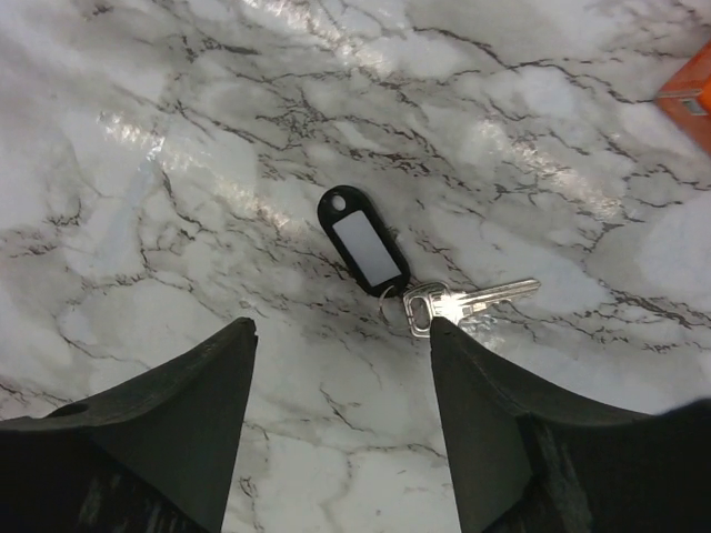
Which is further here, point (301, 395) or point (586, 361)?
point (301, 395)

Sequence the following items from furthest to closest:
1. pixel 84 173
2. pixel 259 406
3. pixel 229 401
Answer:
pixel 259 406
pixel 84 173
pixel 229 401

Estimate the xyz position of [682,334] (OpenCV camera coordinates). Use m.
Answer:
(0.127, 0.026, 0.169)

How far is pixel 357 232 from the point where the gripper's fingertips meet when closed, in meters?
0.039

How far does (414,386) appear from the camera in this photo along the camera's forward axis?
0.190 meters

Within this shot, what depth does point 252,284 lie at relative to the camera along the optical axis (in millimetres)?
183

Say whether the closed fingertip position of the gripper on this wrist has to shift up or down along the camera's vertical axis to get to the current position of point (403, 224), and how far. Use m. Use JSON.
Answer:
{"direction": "up", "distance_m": 0.036}

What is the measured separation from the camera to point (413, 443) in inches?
7.87

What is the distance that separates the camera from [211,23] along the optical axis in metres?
0.151

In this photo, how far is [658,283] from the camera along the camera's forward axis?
0.163 metres

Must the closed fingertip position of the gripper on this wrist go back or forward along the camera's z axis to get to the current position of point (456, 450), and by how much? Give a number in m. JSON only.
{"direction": "back", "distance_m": 0.037}

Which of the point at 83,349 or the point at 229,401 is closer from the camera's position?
the point at 229,401

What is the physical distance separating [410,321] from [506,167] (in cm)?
7.0

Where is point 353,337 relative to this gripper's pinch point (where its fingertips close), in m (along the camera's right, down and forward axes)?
(0.004, 0.009, 0.036)

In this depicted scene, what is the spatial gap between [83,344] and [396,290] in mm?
150

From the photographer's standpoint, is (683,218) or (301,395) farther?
(301,395)

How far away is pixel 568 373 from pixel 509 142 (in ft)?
0.321

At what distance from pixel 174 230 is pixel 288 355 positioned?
0.071 metres

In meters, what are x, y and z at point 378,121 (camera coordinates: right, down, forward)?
(0.007, -0.053, 0.156)

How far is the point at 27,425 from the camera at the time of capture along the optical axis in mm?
62

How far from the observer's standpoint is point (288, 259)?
0.177 m

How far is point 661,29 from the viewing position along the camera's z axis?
5.39 inches

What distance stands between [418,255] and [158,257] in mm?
109

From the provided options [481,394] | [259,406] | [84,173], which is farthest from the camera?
[259,406]

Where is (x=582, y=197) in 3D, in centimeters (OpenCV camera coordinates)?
(8.1, -2.6, 15.6)

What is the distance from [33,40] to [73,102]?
24mm

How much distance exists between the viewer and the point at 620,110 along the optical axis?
0.146 meters
